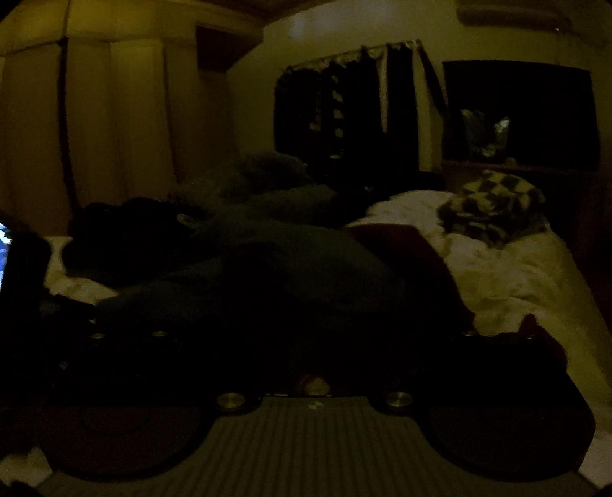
Which is farther out, the pale bed at <516, 275> or the checkered blanket at <493, 207>?
A. the pale bed
B. the checkered blanket
-> B.
